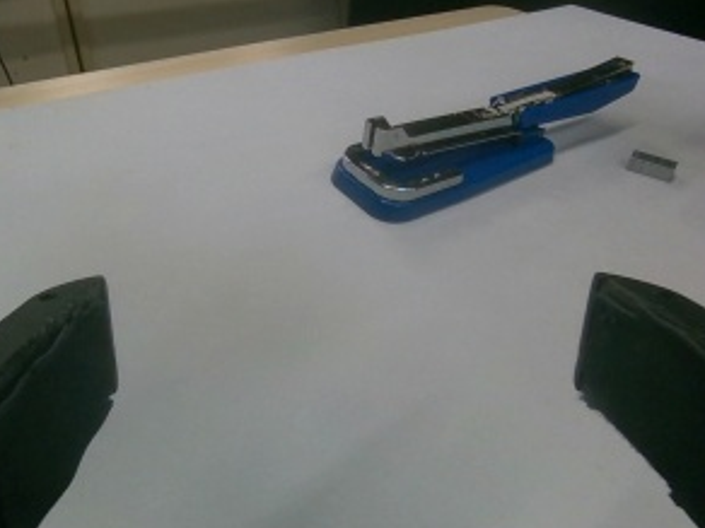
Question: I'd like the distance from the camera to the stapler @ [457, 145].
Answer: 28.4 cm

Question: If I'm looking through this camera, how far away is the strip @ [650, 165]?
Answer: 32.3 cm

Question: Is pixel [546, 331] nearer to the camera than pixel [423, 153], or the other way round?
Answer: Pixel [546, 331]

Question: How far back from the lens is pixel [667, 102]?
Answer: 41.6 cm

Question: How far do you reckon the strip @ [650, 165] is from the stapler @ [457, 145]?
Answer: 12.3 cm

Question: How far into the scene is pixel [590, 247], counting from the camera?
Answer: 26.6 cm

